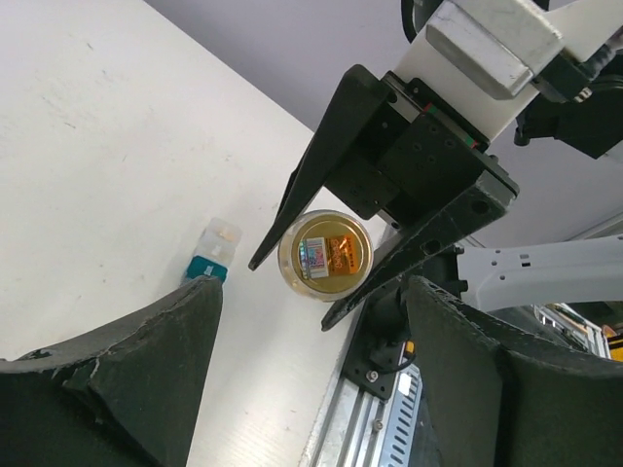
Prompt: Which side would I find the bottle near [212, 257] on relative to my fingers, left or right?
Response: left

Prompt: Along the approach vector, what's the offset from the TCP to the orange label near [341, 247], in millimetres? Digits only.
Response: 27

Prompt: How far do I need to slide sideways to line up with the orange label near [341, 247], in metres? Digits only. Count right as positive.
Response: 0.013

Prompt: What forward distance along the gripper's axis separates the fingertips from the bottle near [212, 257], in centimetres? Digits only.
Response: 16.7

